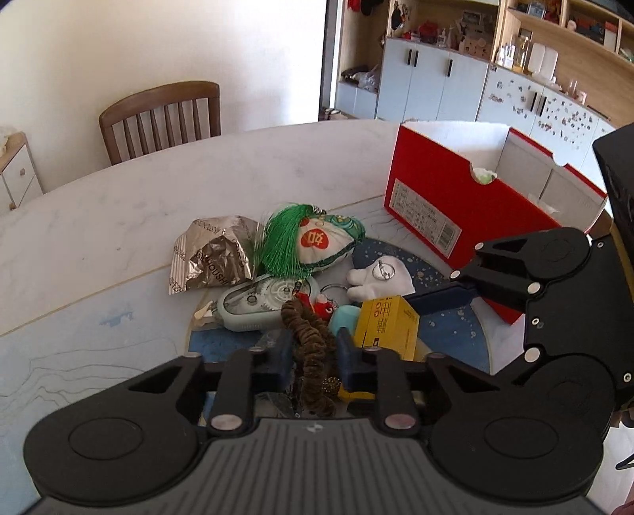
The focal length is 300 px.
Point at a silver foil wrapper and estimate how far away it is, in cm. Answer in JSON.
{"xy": [214, 251], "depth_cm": 22.7}
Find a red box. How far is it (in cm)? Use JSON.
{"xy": [432, 192], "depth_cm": 27.5}
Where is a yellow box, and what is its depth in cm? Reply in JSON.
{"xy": [388, 322], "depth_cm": 17.9}
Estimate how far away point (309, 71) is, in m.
1.143
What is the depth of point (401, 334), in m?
0.177
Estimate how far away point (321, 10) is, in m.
0.941
